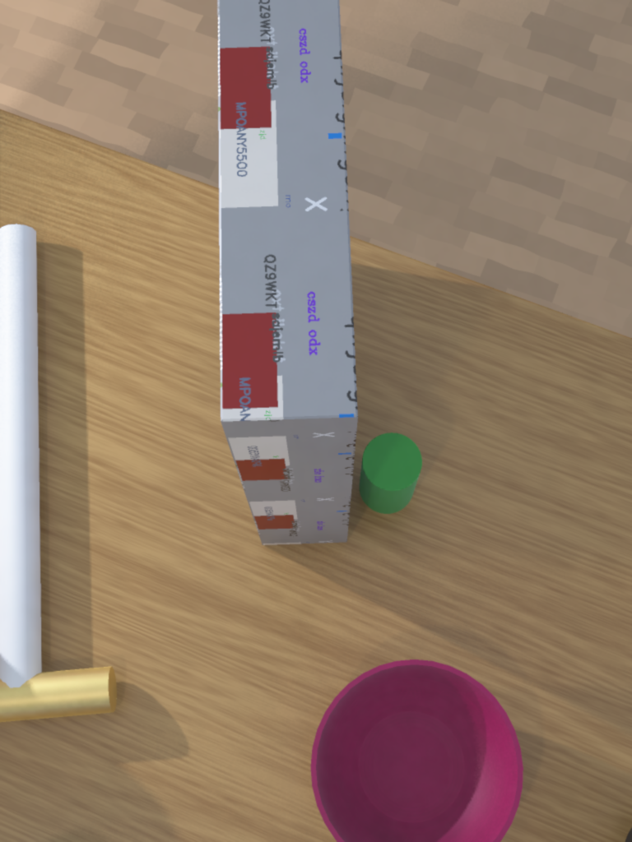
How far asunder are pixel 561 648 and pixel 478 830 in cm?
12.2

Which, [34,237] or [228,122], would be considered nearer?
[228,122]

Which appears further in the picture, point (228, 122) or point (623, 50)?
point (623, 50)

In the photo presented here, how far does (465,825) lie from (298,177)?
0.388 m

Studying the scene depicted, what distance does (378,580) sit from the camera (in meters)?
0.686

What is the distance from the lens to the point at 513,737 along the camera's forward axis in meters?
0.614

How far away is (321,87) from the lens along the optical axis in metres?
0.468

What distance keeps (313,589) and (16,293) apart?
27.3 centimetres

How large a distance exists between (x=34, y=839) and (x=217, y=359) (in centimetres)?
31.6

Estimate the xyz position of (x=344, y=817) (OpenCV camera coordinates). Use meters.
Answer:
(0.016, 0.226, 0.624)

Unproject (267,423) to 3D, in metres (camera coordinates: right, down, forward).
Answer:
(-0.019, 0.001, 0.433)

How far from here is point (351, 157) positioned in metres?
1.507

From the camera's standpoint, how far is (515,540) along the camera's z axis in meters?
0.692

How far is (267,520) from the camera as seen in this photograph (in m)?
0.619

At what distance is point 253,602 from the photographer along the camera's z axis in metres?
0.683

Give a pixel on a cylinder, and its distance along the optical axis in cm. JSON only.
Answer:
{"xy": [389, 472], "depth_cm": 63.7}

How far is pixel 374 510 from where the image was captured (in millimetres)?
696

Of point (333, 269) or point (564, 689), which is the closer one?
point (333, 269)
